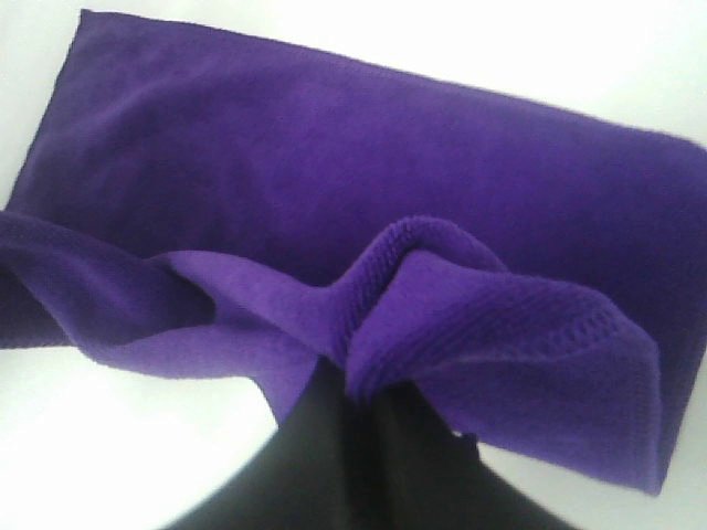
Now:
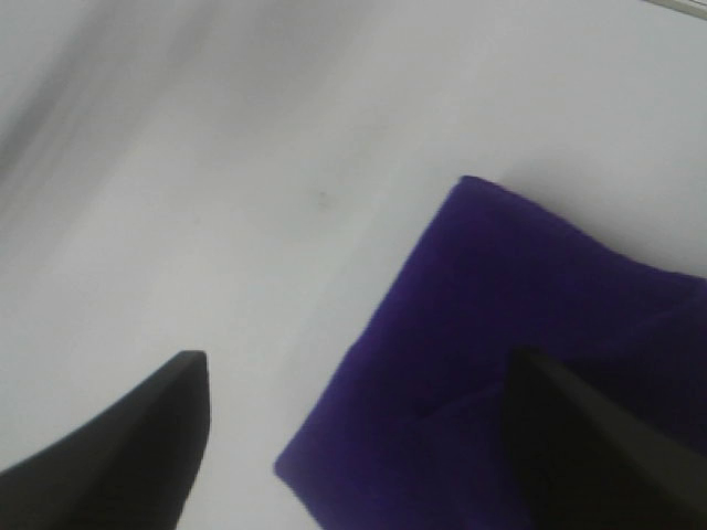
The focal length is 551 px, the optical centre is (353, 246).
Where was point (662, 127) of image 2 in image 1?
out of view
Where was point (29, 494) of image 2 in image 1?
on the gripper
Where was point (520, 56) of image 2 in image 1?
out of view
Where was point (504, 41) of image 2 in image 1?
out of view
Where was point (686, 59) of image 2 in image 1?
out of view
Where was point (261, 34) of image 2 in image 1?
out of view
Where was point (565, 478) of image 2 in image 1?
on the gripper
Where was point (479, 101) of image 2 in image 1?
out of view
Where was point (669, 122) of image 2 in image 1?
out of view
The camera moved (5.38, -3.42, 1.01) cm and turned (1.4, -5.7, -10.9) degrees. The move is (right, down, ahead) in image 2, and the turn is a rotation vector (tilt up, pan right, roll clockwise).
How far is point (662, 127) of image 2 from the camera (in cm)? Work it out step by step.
Same point in image 1: out of view, so can't triangulate
Depth ~ 18.6 cm
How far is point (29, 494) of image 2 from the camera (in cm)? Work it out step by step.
Same point in image 1: it moves with the camera, so can't triangulate
Depth ~ 6.7 cm
